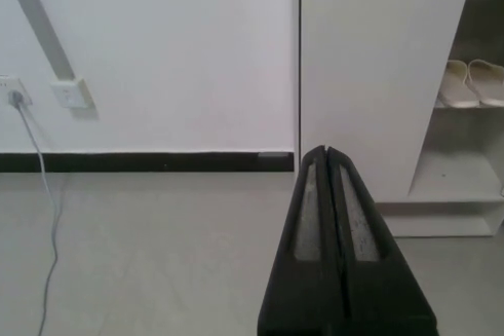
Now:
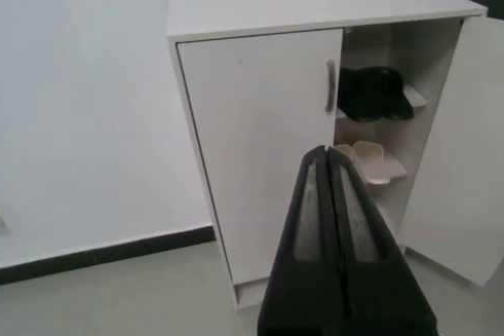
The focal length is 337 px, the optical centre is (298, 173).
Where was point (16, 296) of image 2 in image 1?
[93, 184]
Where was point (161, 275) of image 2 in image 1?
[226, 193]
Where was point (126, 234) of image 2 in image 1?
[200, 144]
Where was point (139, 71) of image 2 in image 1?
out of view
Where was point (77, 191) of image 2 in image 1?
[163, 81]
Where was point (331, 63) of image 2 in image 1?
out of view
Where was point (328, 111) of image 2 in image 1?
out of view
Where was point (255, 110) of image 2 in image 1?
out of view
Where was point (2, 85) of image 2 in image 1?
out of view
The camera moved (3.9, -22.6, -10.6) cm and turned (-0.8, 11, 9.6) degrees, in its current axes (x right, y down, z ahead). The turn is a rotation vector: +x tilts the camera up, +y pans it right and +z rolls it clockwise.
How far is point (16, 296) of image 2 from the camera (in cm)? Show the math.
Same point in image 1: (93, 184)
Lens distortion: small
With the camera's turn undone = (93, 184) rotated by (0.8, -11, -9.6) degrees = (-3, 226)
Parallax in y = 226 - 296 = -70 px
Pixels from centre = 226 - 173 = 53 px
Depth = (focal length × move down - pixels from centre × move ahead) / parallax = (337 × (-22.6) - 53 × (-10.6)) / (-70) = (-7616.2 - (-561.8)) / (-70) = -7054.4 / (-70) = 100.8 cm
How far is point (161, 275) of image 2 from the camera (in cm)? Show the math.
Same point in image 1: (226, 193)
Lens distortion: small
With the camera's turn undone = (226, 193) rotated by (0.8, -11, -9.6) degrees = (159, 207)
Parallax in y = 207 - 275 = -68 px
Pixels from centre = 207 - 173 = 34 px
Depth = (focal length × move down - pixels from centre × move ahead) / parallax = (337 × (-22.6) - 34 × (-10.6)) / (-68) = (-7616.2 - (-360.4)) / (-68) = -7255.8 / (-68) = 106.7 cm
